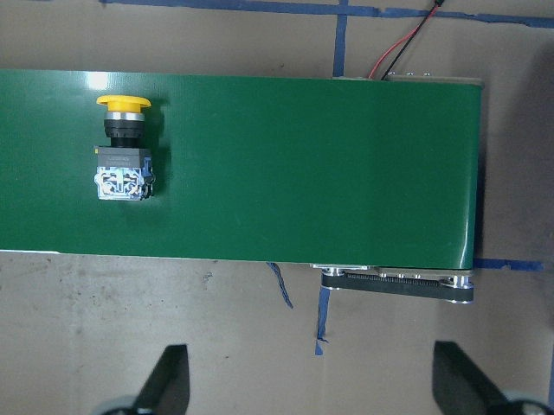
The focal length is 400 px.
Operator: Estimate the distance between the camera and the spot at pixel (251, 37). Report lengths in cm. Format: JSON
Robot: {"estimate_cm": 39.3}
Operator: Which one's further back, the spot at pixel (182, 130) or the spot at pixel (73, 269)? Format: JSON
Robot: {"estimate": "spot at pixel (73, 269)"}
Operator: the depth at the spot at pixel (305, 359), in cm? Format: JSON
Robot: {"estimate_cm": 40.3}
